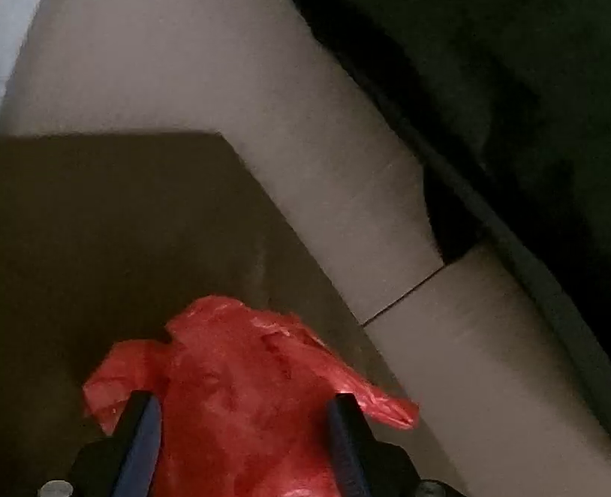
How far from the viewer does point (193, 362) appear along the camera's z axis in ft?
0.422

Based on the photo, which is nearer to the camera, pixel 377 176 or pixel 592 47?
pixel 592 47

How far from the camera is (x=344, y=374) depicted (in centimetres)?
13.9

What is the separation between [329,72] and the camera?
26.8cm

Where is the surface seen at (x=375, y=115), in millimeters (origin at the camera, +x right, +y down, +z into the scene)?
(42, -77, 259)

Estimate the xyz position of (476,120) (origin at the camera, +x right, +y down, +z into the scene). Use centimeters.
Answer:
(8.1, -6.0, 20.0)

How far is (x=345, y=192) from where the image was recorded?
278 millimetres

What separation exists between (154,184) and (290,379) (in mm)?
144

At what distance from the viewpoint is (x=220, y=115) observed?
31.7cm

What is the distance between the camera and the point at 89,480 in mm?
73

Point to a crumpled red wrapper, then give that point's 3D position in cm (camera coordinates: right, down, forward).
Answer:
[251,474], at (-1.3, 5.9, 11.0)

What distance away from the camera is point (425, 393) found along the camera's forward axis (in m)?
0.271

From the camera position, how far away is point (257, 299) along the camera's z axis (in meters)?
0.231

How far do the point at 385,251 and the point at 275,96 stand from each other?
12.2 cm

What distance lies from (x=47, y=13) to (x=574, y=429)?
23.94 inches

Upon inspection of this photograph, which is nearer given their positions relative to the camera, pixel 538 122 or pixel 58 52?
pixel 538 122

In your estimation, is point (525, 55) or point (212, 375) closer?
point (212, 375)

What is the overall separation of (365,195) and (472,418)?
150 mm
